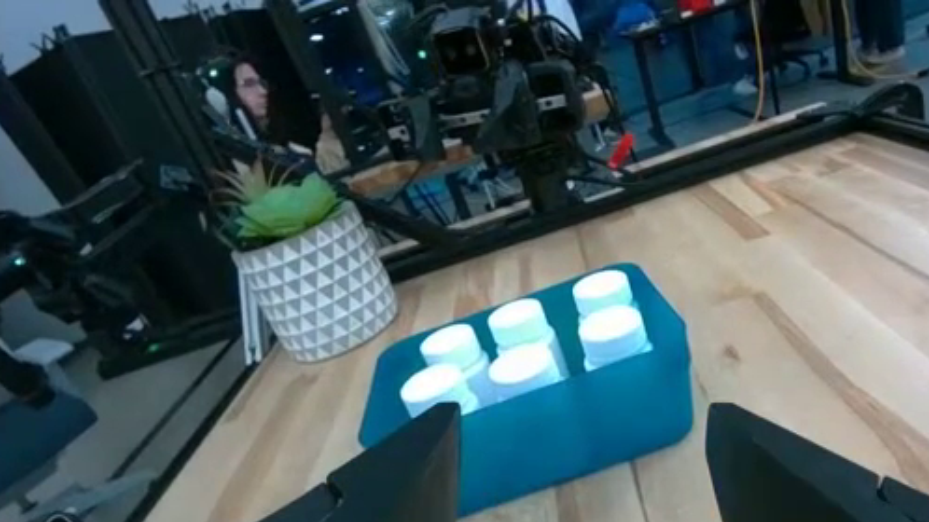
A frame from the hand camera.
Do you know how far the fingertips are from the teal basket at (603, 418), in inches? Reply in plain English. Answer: From the fingertips, the distance to the teal basket at (603, 418) comes to 8.1 in.
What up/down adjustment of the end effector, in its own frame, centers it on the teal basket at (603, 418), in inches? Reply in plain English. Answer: The up/down move of the end effector in its own frame that lines it up with the teal basket at (603, 418) is 3.7 in down.
